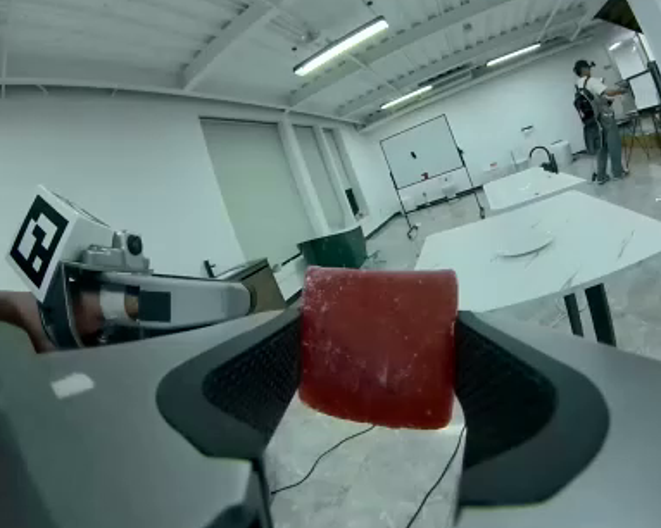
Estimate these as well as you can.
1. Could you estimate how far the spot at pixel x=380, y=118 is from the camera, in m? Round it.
4.60m
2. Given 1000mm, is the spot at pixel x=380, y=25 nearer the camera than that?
no
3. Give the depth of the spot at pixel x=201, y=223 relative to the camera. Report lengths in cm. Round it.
263cm
